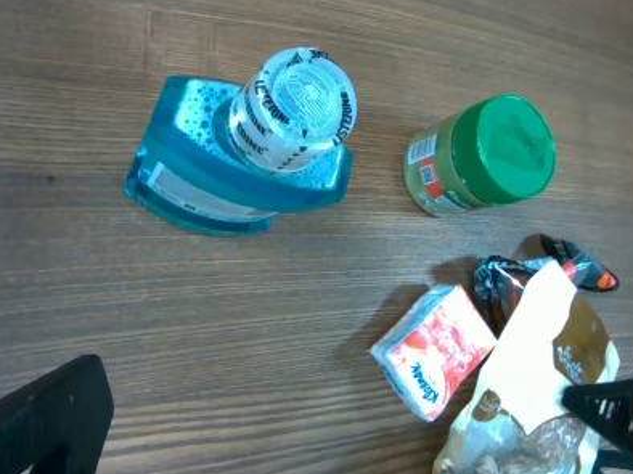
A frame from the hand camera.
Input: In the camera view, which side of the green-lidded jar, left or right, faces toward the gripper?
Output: left
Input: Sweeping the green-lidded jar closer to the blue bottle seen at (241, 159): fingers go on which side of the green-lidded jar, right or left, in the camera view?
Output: right
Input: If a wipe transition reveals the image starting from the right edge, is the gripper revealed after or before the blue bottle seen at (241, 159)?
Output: before
